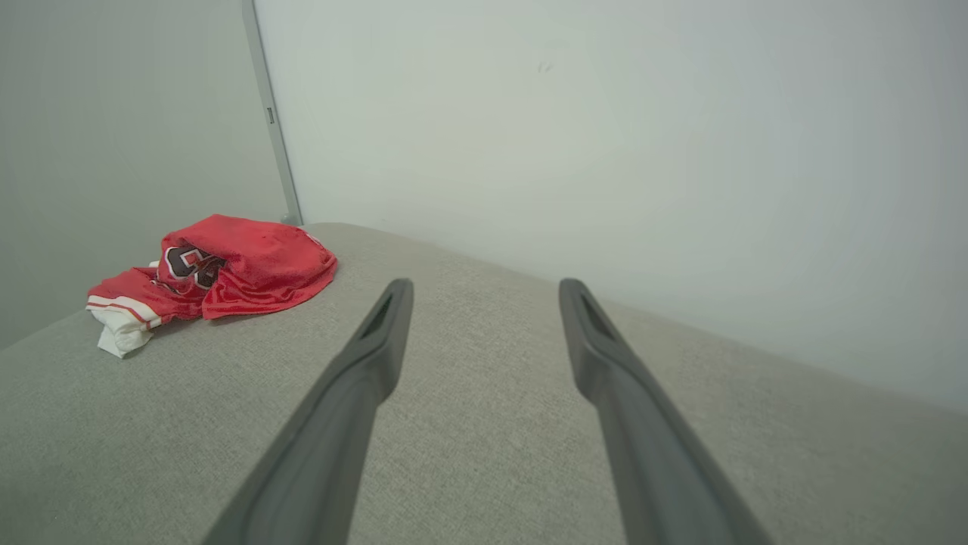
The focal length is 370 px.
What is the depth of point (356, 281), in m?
0.46
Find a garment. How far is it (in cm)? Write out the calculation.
Pixel: (228, 265)
Endpoints: (194, 223), (221, 317)
Size in pixels = √((221 − 194)² + (317 − 223)²) = 98 px
Actual size ≈ 10.2 cm
Depth = focal length × actual size ÷ size in pixels = 370 × 10.2 ÷ 98 = 38.5 cm
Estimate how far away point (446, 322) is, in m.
0.39
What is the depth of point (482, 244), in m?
0.71
